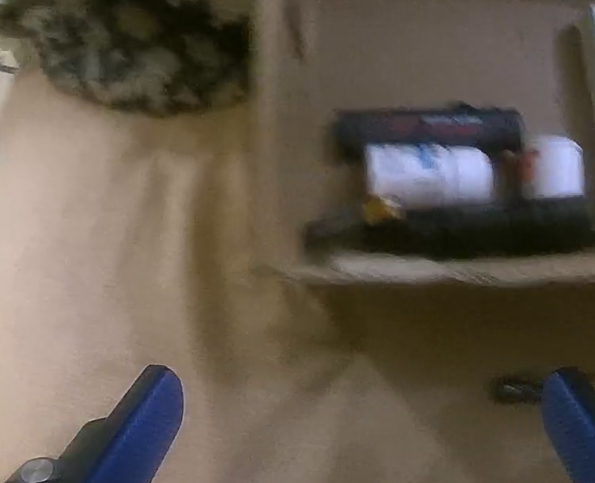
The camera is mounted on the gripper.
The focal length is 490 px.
> How far back is the point at (358, 213) relative to the point at (149, 452), as seen by the camera? Roughly is fine. Say it as you would aloud.
Nine centimetres.
> What's farther from the viewpoint: the point at (10, 308) or the point at (561, 198)?
The point at (10, 308).
> How far is the point at (416, 361) located from the point at (358, 213)? Roughly is fine. Say it as you would aloud.
Six centimetres.
> In the actual world, the point at (149, 452) is how far from the point at (329, 69)? Roughly is fine. Say it as you would aloud.
Seventeen centimetres.
> Report the depth value at the point at (416, 361). Roughly is fine. Say it as you would aloud.
Eighteen centimetres.
> Tell me which of the point at (534, 402) and the point at (329, 69) is more distant from the lens.
The point at (329, 69).
> distance the point at (10, 308) and the point at (561, 198)
Roughly is fine. Say it as you would aloud.
Twenty-four centimetres.
